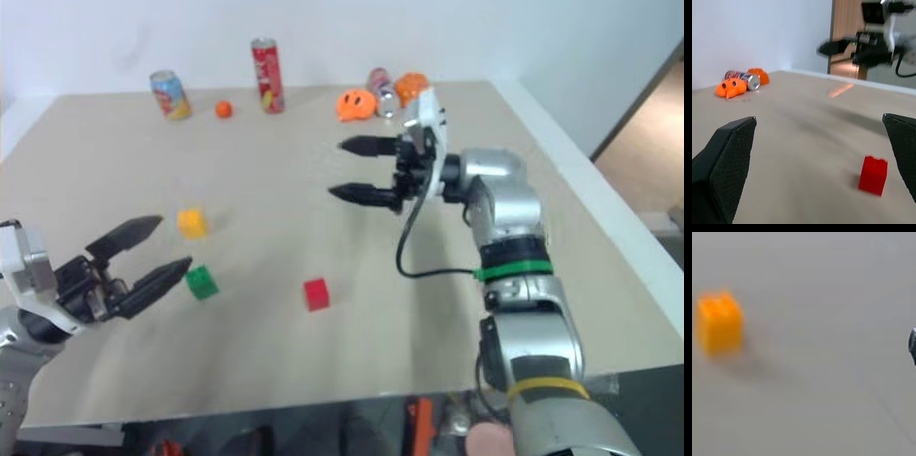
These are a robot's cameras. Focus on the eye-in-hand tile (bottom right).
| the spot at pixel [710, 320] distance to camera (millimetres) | 334 |
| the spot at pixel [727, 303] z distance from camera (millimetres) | 350 |
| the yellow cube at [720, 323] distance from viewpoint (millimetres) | 337 |
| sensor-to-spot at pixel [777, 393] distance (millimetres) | 338 |
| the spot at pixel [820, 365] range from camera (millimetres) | 371 |
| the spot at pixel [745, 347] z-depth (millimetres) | 375 |
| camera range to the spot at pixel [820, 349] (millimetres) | 389 |
